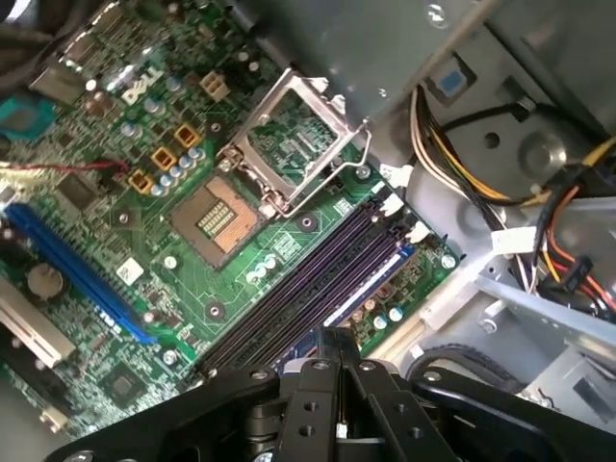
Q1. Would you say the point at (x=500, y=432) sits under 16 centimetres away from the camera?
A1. yes

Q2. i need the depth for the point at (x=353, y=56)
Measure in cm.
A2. 14.5 centimetres

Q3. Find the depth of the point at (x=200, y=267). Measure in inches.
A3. 8.7 inches

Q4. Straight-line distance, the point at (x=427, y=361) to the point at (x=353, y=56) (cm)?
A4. 17.9 centimetres

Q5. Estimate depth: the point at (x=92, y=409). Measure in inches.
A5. 8.9 inches

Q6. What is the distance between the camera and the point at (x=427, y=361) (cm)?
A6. 23.2 centimetres

